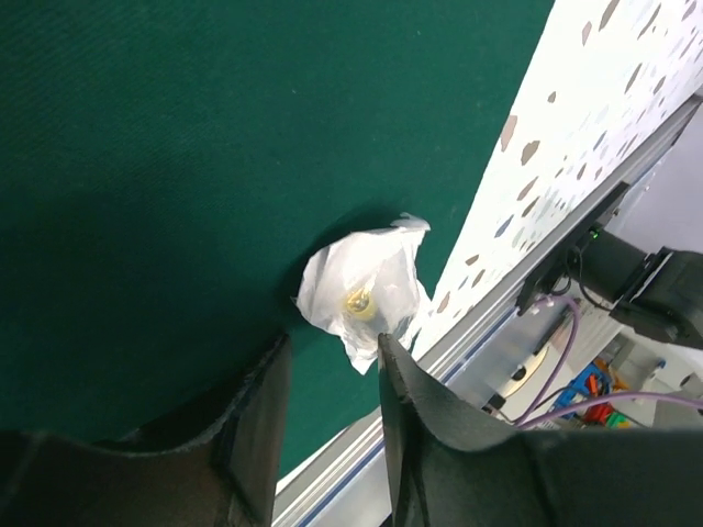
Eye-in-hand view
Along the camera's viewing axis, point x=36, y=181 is 0.064 m out.
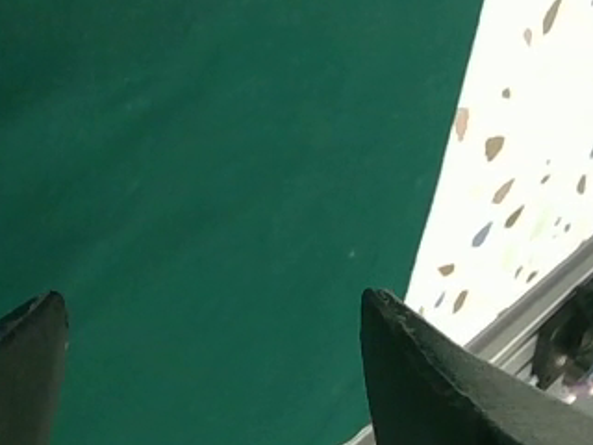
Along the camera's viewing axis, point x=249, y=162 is 0.244 m out.
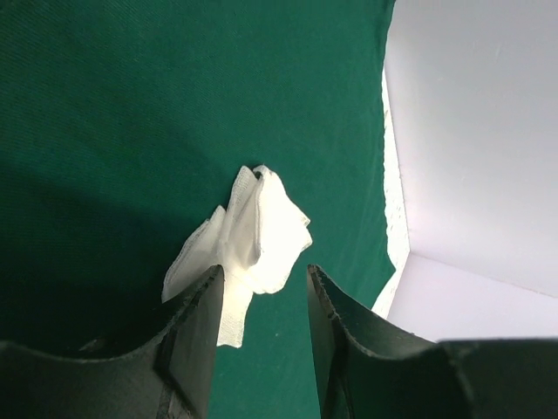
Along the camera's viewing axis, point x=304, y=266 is 0.251 m out.
